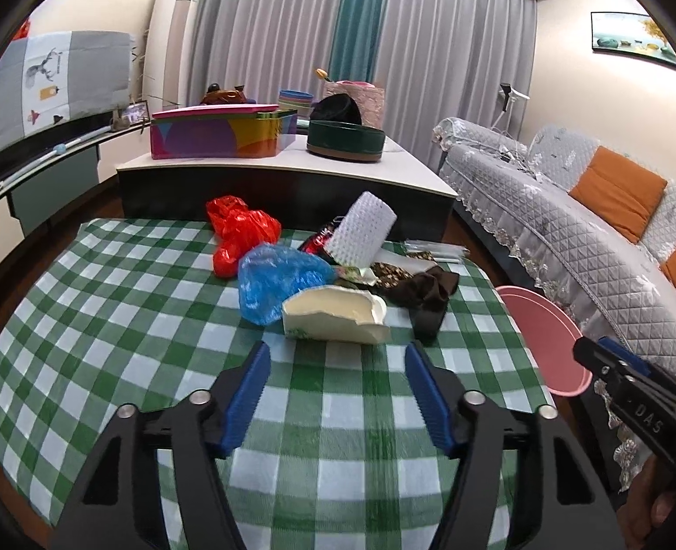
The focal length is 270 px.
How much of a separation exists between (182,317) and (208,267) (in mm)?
89

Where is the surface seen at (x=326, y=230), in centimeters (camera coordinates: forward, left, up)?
(35.5, 1.5, 5.8)

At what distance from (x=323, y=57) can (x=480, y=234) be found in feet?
5.53

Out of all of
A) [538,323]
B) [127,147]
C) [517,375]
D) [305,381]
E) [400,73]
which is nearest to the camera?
[305,381]

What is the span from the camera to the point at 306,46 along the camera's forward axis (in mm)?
1472

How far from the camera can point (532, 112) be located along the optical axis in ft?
5.07

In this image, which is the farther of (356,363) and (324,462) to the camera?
(356,363)

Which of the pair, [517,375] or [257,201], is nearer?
[517,375]

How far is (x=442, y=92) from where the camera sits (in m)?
1.67

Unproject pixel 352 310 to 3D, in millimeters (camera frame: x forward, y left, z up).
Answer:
(194, -11, -26)

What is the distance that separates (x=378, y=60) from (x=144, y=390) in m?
2.26

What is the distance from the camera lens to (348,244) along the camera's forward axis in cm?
30.1

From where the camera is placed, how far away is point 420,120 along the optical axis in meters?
1.82

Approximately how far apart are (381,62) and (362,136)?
5.999ft

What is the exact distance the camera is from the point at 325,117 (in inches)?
27.14

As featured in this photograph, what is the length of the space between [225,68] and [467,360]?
237.1 centimetres

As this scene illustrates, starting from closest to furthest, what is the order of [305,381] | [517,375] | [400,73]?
1. [305,381]
2. [517,375]
3. [400,73]

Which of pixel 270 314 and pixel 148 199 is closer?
pixel 270 314

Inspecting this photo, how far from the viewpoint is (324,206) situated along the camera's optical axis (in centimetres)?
38.9

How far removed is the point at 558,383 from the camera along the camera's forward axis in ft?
1.16

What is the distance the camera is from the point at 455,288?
275mm

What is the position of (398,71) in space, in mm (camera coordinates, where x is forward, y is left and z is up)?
(1600, -462, 1568)

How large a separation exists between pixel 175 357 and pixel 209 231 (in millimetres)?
231
